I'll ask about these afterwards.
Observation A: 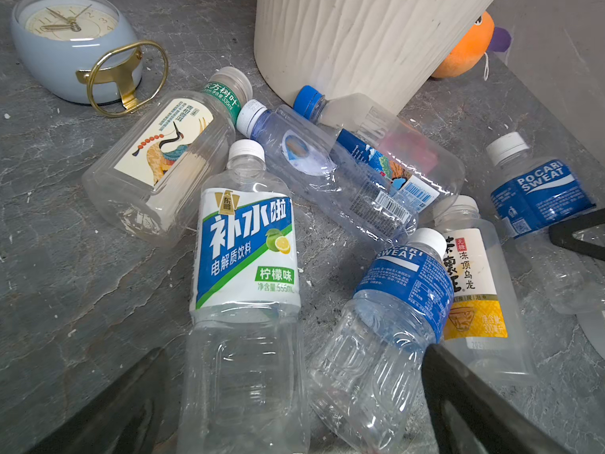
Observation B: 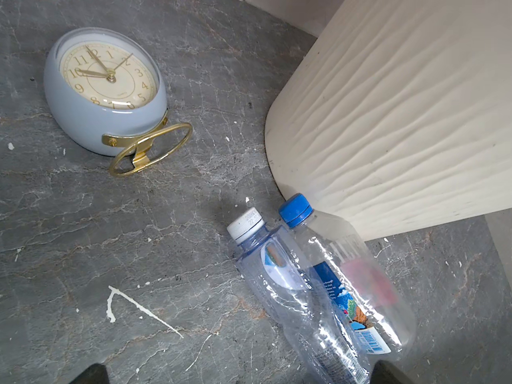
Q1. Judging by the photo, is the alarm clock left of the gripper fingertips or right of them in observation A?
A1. left

